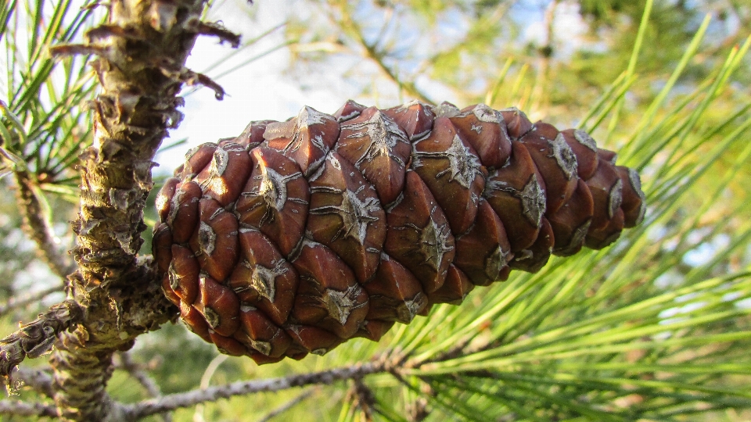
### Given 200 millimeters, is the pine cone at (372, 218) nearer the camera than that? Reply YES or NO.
YES

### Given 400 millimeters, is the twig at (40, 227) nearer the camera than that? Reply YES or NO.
YES

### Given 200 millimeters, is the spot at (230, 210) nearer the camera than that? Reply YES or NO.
YES

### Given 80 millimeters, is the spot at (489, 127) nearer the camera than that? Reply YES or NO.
NO

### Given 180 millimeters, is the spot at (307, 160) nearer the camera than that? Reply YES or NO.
YES

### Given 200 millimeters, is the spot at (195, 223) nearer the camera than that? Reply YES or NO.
YES

